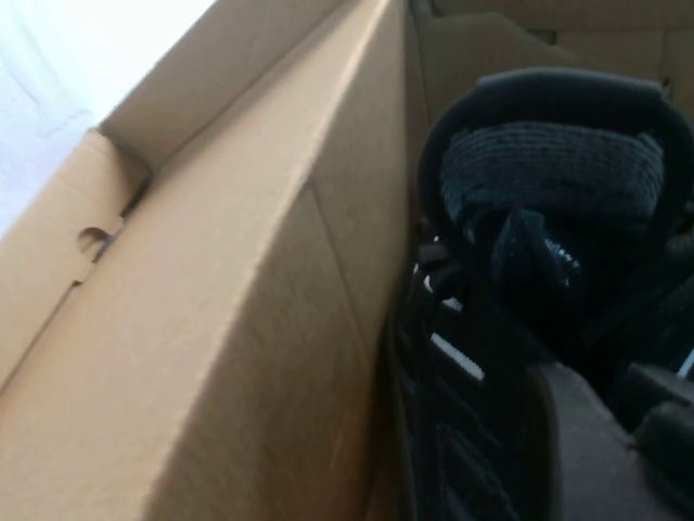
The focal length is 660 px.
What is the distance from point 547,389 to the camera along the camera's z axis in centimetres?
9.7

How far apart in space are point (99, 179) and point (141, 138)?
32mm

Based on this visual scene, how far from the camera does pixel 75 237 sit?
0.334 metres

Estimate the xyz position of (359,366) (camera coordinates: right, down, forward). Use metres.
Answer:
(0.005, 0.031, 0.221)

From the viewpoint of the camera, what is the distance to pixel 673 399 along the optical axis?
9.4 centimetres

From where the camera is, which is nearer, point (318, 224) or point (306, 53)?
point (318, 224)

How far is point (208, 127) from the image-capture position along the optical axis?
337 mm

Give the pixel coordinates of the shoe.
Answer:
(519,271)

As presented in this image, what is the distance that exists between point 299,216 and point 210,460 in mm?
69

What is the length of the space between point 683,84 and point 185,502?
23.3 centimetres

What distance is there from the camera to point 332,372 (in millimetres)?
200

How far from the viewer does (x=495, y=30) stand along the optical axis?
25.9 cm

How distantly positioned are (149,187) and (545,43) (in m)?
0.222

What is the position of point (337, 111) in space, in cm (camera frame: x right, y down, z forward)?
(-0.2, -5.1, 20.3)

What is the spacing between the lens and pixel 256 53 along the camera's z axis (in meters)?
0.304

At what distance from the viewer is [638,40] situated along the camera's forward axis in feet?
0.808

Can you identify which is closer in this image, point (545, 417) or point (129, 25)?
point (545, 417)
